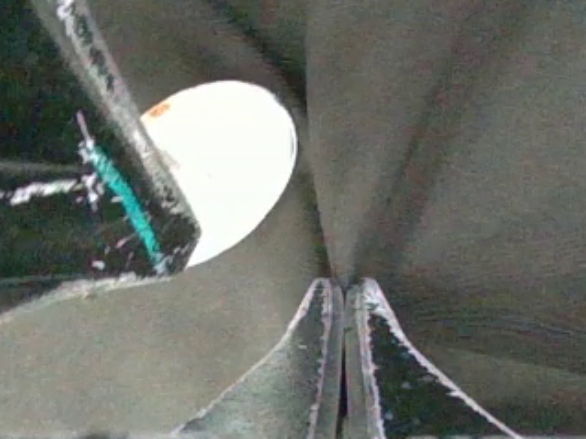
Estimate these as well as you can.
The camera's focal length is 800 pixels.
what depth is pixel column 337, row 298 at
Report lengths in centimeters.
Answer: Estimated at 13.3 centimeters.
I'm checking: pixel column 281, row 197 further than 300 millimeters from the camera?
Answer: No
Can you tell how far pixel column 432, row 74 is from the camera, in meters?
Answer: Approximately 0.155 meters.
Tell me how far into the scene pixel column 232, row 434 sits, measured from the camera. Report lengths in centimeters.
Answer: I'd say 8.0 centimeters.
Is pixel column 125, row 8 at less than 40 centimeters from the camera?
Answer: Yes
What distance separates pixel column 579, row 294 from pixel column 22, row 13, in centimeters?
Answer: That's roughly 11.2 centimeters.
